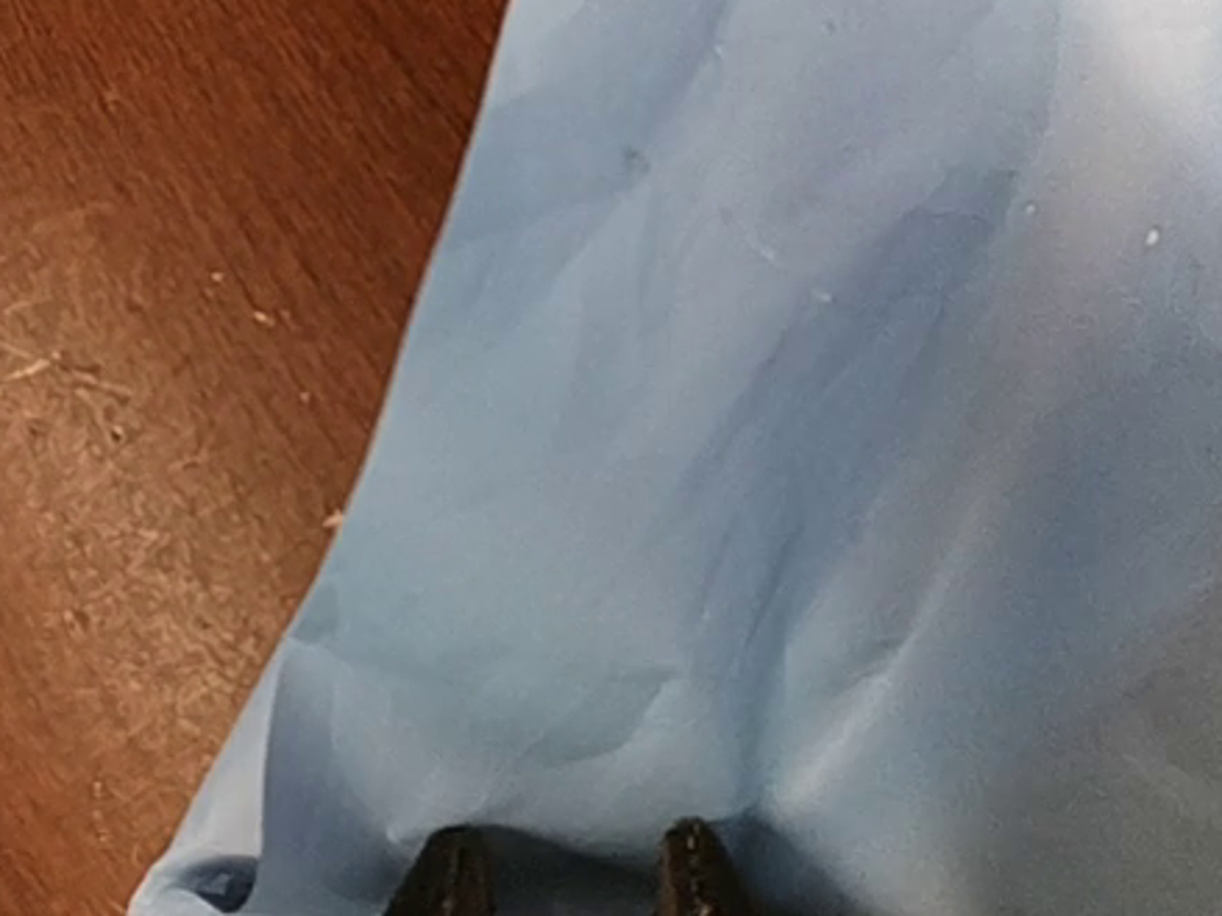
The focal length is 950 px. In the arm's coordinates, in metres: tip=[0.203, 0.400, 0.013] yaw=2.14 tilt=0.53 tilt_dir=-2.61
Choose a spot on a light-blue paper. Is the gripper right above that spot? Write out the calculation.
Light-blue paper: pixel (897, 474)
Going straight down, the gripper lands at: (572, 870)
Error right in the image ≈ 0.036 m
Error up in the image ≈ 0.043 m
Image right, in the arm's axes = (cos(yaw), sin(yaw)) = (cos(2.14), sin(2.14)) = (-0.539, 0.842)
Image up, in the arm's axes = (-sin(yaw), cos(yaw)) = (-0.842, -0.539)
Move = error right × image right + error up × image up = 0.036 × (-0.539, 0.842) + 0.043 × (-0.842, -0.539) = (-0.056, 0.007) m
Target = tip + move = (0.203, 0.400) + (-0.056, 0.007) = (0.147, 0.407) m
Distance to move = √((-0.056)² + 0.007²) = 0.056 m
Lined up (within 0.02 m)? 0.056 ≥ 0.02, so no
